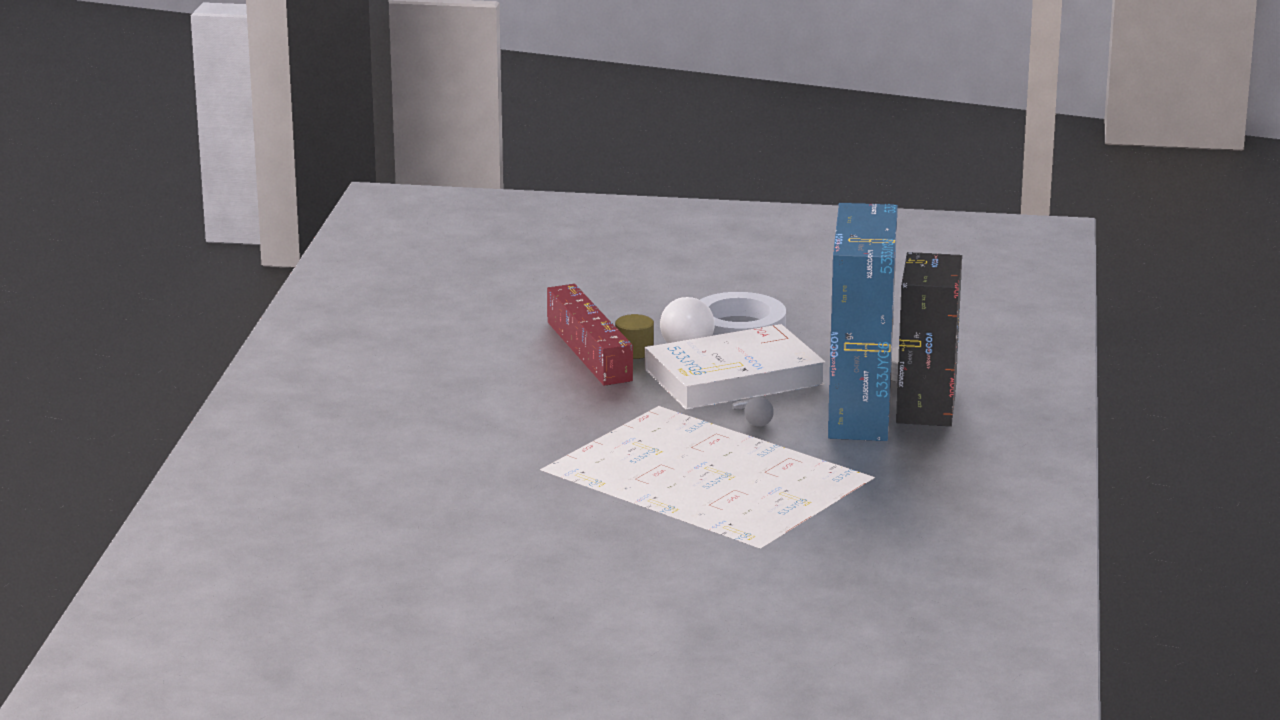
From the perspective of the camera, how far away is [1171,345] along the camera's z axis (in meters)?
5.201

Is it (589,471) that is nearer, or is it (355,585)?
(355,585)

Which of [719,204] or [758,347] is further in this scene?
[719,204]

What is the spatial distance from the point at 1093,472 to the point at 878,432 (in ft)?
0.792

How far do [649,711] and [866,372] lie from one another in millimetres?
634

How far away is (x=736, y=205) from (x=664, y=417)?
0.680 metres

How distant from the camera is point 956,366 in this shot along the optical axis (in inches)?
128.81

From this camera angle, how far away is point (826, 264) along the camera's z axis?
3668 mm

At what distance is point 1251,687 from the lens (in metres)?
4.091

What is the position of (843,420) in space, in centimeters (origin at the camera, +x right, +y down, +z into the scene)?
(22.6, 6.7, 318.4)

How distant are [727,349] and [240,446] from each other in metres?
0.580

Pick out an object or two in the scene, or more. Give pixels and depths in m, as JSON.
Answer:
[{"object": "book", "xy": [734, 366], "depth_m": 3.305}]

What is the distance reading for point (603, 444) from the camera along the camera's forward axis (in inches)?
125.31

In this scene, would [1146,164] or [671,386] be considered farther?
[1146,164]

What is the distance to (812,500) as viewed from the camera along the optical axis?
305.6 cm

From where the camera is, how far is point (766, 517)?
3020 mm

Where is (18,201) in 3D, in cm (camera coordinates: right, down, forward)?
(-127.2, -32.4, 588.0)

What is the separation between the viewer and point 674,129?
628.0 centimetres
